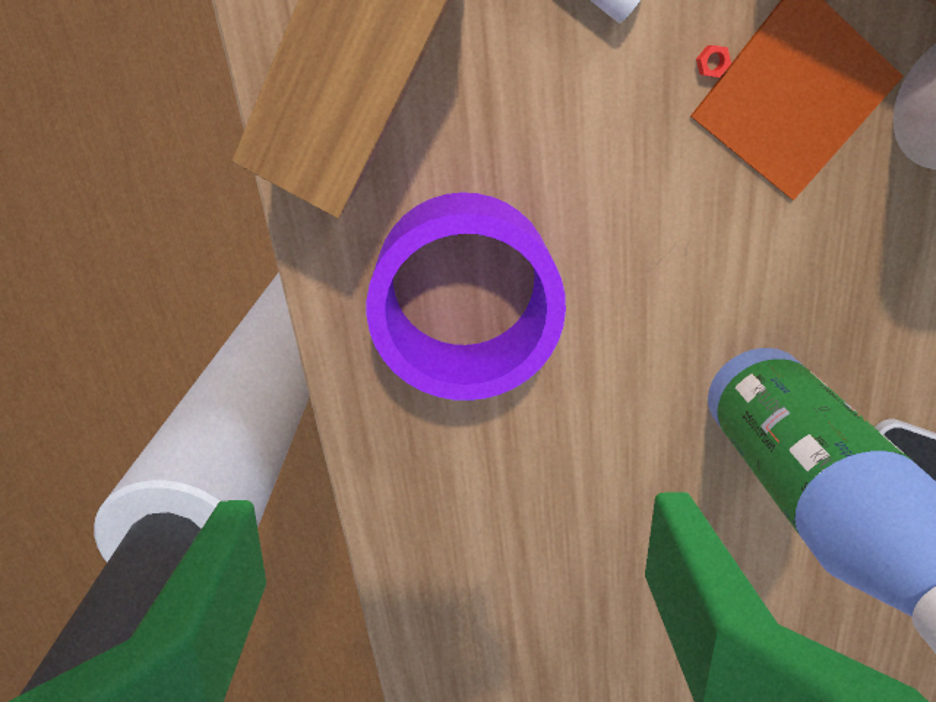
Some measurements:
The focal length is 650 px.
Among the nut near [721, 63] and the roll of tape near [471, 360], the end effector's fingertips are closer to the roll of tape.
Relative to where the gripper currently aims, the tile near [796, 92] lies 166mm to the right and 58mm up.
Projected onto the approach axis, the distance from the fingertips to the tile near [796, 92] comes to 249mm.
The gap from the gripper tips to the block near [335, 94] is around 195mm.
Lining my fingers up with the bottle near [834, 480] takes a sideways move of 159mm to the right.
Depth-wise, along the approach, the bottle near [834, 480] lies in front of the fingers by 142mm.
